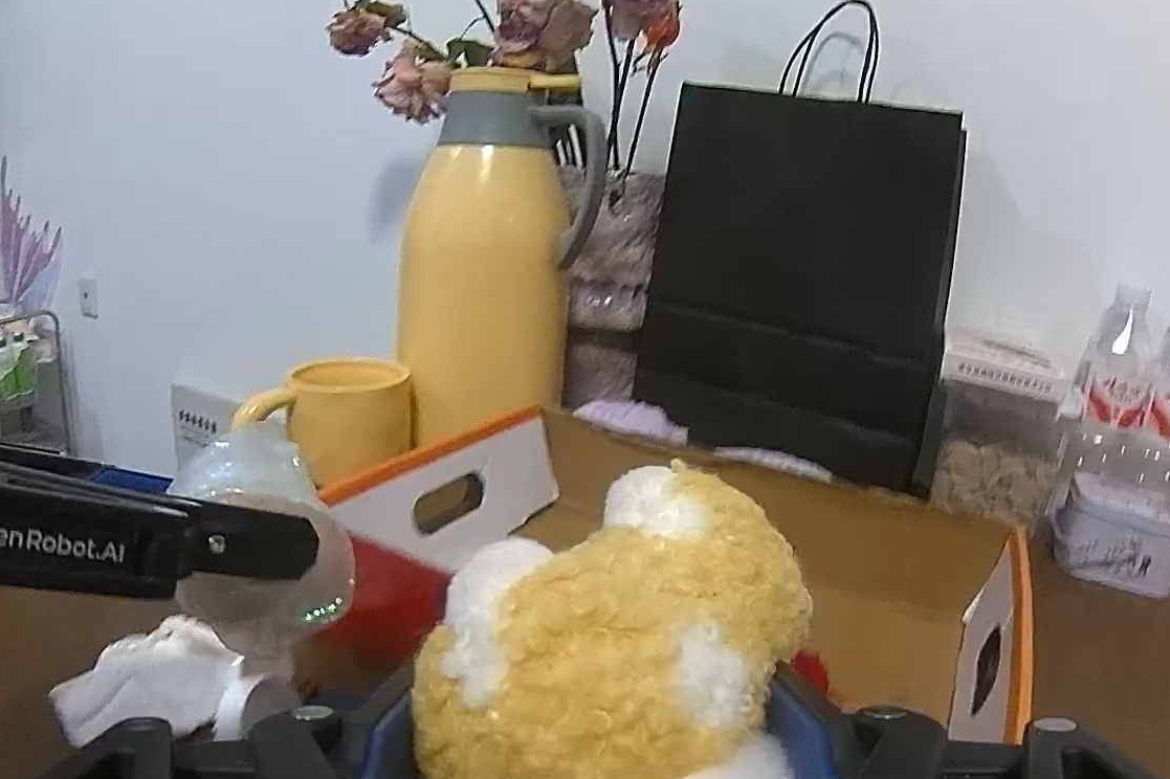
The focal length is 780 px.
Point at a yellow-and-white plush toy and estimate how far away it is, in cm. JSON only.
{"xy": [590, 691], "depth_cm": 10.4}
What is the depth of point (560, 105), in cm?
57.2
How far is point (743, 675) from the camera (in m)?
0.11
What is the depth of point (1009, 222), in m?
0.60
